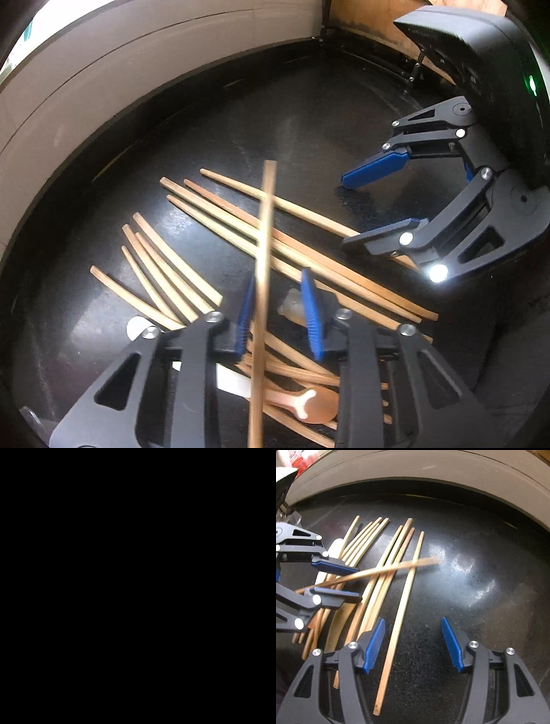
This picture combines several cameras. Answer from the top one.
In this photo, of pixel 262,252 and pixel 424,262, the more distant one is pixel 262,252.
The depth of pixel 396,283 is 133 mm.
The z-distance from the camera to pixel 300,267 is 135 mm.
Pixel 204,164 appears at a camera distance of 176 mm.
